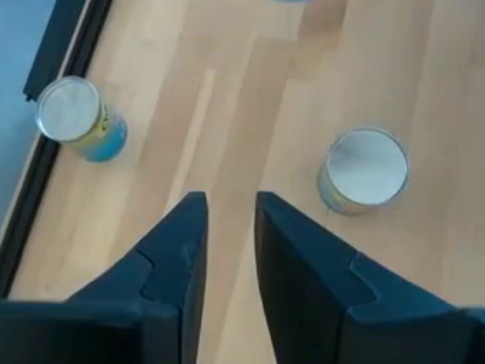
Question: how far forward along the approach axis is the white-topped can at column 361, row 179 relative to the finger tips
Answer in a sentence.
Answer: For the fingertips to be even with the white-topped can at column 361, row 179, the arm must advance 26.3 cm.

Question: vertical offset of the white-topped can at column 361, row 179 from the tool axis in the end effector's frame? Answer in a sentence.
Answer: For the arm to point straight at the white-topped can at column 361, row 179, its up/down shift in the end effector's frame is 11.8 cm down.

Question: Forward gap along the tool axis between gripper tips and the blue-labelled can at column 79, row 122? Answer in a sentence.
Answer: Along the tool axis, the blue-labelled can at column 79, row 122 sits beyond the tool tip by 33.4 cm.

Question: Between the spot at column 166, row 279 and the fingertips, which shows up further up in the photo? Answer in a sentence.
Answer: In the photo, the fingertips appear further up.

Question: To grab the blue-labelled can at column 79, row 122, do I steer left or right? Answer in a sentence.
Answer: The lateral correction needed for the blue-labelled can at column 79, row 122 is to the left.

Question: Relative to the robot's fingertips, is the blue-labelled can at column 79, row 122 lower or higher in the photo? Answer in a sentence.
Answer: In the photo, the blue-labelled can at column 79, row 122 appears higher than the robot's fingertips.

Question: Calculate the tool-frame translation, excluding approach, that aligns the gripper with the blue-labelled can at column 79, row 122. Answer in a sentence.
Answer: In the gripper frame, pointing the fingers straight at the blue-labelled can at column 79, row 122 calls for a shift of 11.7 cm left and 9.0 cm down.

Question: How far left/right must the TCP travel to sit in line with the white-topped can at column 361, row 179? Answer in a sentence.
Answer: The side-to-side move that centers the gripper on the white-topped can at column 361, row 179 is 13.9 cm right.

